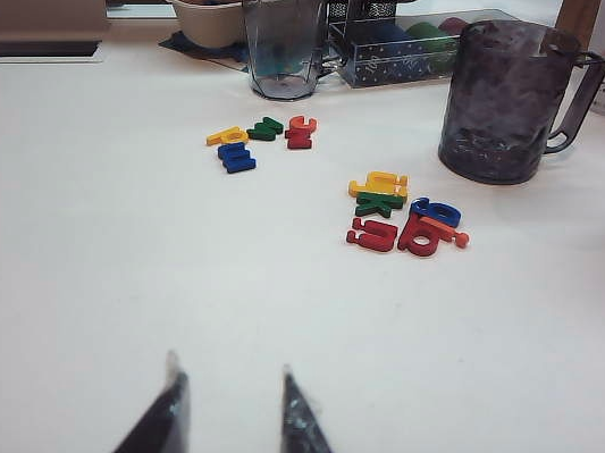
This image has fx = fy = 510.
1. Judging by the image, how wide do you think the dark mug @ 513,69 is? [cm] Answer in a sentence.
The dark mug @ 513,69 measures 10.3 cm across.
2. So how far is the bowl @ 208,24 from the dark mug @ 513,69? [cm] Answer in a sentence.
Between the bowl @ 208,24 and the dark mug @ 513,69, the distance is 31.9 cm.
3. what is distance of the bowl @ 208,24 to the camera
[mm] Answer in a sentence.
Relative to the camera, the bowl @ 208,24 sits at a depth of 539 mm.
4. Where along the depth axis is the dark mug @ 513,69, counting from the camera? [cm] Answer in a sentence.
The dark mug @ 513,69 sits 33.1 cm from the camera.
